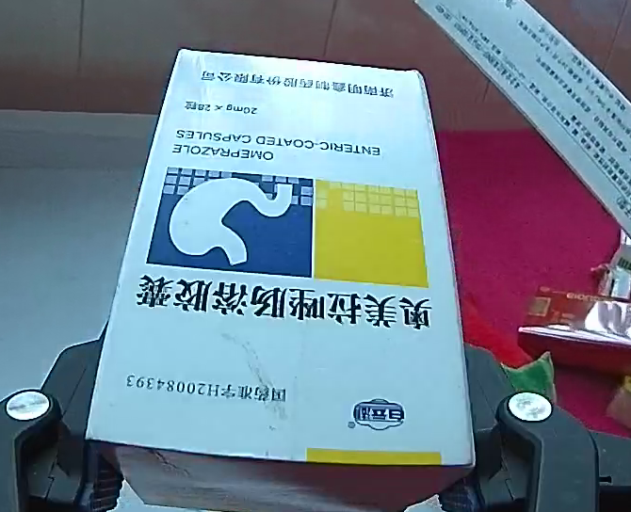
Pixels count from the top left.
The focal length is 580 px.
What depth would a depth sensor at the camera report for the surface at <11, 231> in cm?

30.1

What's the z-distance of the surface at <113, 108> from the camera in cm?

40.3

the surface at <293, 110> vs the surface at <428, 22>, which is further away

surface at <428, 22>

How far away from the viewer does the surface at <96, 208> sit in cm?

33.9

